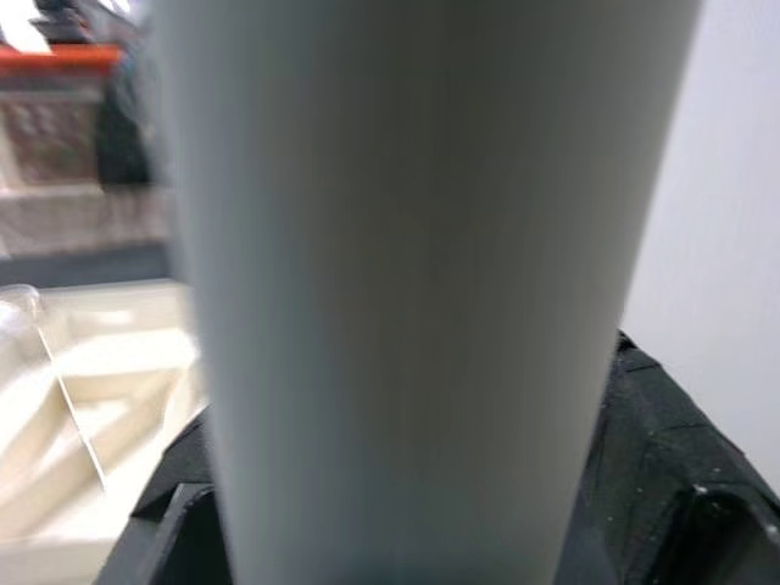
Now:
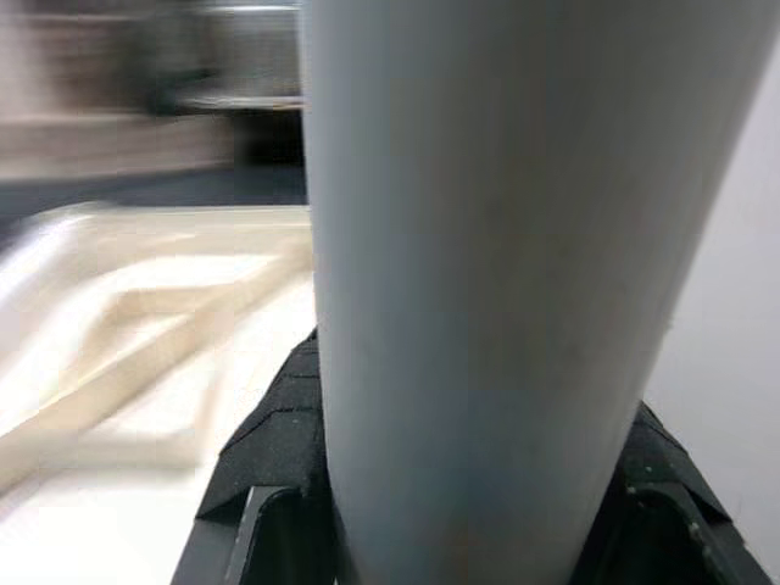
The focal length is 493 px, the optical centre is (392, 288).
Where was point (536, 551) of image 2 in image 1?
out of view
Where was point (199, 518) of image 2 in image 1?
on the gripper
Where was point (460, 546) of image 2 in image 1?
out of view
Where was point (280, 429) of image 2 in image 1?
on the gripper
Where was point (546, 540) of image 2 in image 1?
out of view
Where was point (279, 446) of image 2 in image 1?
on the gripper
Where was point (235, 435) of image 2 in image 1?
on the gripper
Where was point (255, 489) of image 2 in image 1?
on the gripper
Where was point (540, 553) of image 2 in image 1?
out of view
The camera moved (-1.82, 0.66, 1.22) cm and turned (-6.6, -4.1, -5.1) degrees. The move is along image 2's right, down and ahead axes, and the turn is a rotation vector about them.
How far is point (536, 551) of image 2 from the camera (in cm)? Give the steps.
In image 1: out of view, so can't triangulate
Depth by eye ~ 5.8 cm
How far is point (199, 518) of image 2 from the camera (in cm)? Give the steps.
In image 1: it moves with the camera, so can't triangulate
Depth by eye ~ 5.7 cm
